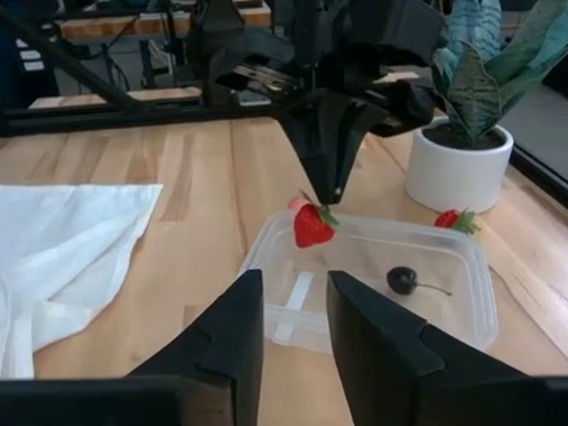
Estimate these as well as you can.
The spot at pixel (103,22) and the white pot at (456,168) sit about 1508 millimeters from each other.
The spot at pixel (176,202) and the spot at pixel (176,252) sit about 94 millimeters from each other.
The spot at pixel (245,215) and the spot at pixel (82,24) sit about 1413 millimeters from each other.
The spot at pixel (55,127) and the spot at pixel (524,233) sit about 672 millimeters from each other.
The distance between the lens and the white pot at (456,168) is 437 millimeters.
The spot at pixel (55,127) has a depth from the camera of 667 millimeters.
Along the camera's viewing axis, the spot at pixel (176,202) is 490 millimeters out.
